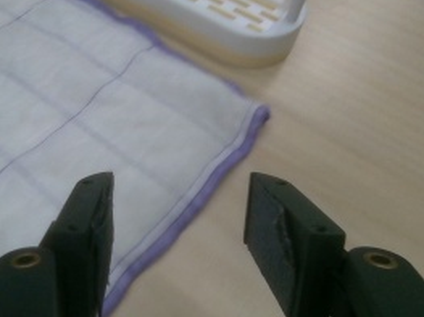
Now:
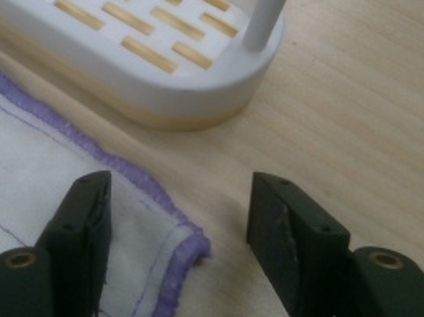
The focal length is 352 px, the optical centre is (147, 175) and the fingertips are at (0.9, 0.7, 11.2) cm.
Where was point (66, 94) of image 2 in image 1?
[189, 49]
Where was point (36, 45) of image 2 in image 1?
[174, 20]
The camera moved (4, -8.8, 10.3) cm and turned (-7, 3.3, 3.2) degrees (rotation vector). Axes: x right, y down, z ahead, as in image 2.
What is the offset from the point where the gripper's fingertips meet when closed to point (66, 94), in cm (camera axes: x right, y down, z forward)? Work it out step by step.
Match in image 1: (189, 49)
Lens distortion: small
Without the rotation = (189, 49) rotated by (7, -3.3, -3.2) degrees = (162, -3)
Parallax in y = -3 − 94 = -97 px
Pixels from centre = -3 − 175 = -178 px
Depth = (focal length × move down − pixels from centre × move ahead) / parallax = (352 × (-8.8) − (-178) × 10.3) / (-97) = (-3097.6 − (-1833.4)) / (-97) = -1264.2 / (-97) = 13.0 cm
Right of the camera = (x − centre x) × depth / focal length = (66 − 147) × 13.0 / 352 = -3.0 cm
Down from the camera = (y − centre y) × depth / focal length = (94 − 175) × 13.0 / 352 = -3.0 cm
Offset = (right, down, depth) − fingertips = (-3.0, -3.0, 13.0) − (0.9, 0.7, 11.2) = (-3.9, -3.7, 1.8) cm
Would closing now pinch that exact spot? no
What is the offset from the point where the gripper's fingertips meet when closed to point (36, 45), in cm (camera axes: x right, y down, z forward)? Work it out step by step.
Match in image 1: (174, 20)
Lens distortion: small
Without the rotation = (174, 20) rotated by (7, -3.3, -3.2) degrees = (144, -35)
Parallax in x = 144 − 36 = 108 px
Pixels from centre = 144 − 147 = -3 px
Depth = (focal length × move right − pixels from centre × move ahead) / parallax = (352 × 4 − (-3) × 10.3) / 108 = (1408 − (-30.9)) / 108 = 1438.9 / 108 = 13.3 cm
Right of the camera = (x − centre x) × depth / focal length = (36 − 147) × 13.3 / 352 = -4.2 cm
Down from the camera = (y − centre y) × depth / focal length = (45 − 175) × 13.3 / 352 = -4.9 cm
Offset = (right, down, depth) − fingertips = (-4.2, -4.9, 13.3) − (0.9, 0.7, 11.2) = (-5.1, -5.6, 2.1) cm
Would closing now pinch that exact spot? no
